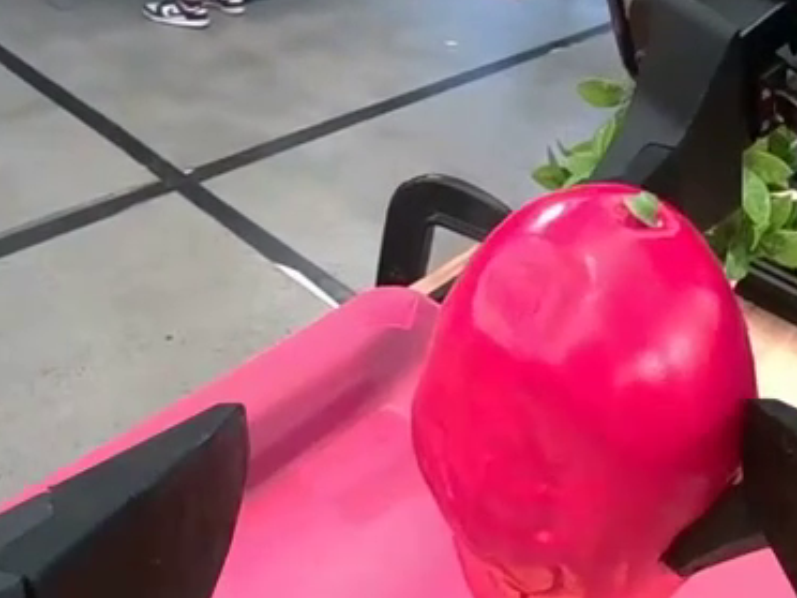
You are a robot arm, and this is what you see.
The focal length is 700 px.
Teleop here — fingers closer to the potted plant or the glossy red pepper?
The glossy red pepper.
